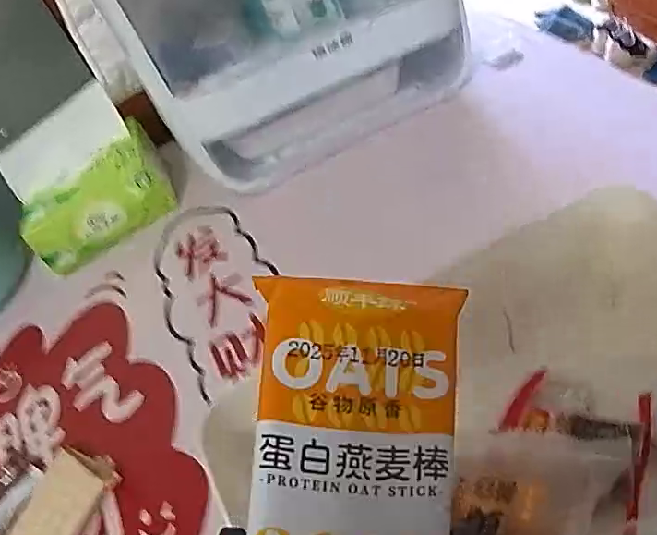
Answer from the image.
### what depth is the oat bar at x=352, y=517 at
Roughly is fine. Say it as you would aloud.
ten centimetres

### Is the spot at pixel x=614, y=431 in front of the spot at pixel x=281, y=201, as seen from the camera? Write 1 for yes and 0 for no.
1

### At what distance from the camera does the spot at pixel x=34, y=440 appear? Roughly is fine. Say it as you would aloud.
thirty-eight centimetres

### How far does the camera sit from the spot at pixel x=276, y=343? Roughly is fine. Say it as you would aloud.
twelve centimetres

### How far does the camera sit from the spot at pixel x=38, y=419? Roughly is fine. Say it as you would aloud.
thirty-nine centimetres

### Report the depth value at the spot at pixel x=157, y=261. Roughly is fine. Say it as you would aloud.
forty-six centimetres

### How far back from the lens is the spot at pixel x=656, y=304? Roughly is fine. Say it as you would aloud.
twenty-seven centimetres

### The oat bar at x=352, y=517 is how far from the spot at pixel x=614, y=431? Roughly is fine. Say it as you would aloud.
nineteen centimetres

